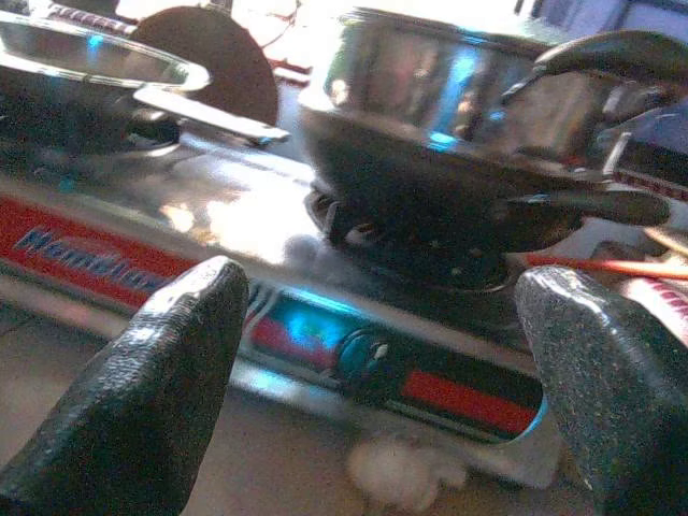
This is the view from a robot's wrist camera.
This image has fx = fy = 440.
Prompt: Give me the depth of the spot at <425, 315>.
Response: approx. 29.2 cm

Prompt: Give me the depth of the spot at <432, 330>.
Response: approx. 28.1 cm

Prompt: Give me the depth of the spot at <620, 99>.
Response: approx. 25.9 cm

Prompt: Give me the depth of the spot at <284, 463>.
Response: approx. 27.5 cm

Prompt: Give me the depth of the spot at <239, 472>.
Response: approx. 26.1 cm

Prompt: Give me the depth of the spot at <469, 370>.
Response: approx. 27.4 cm

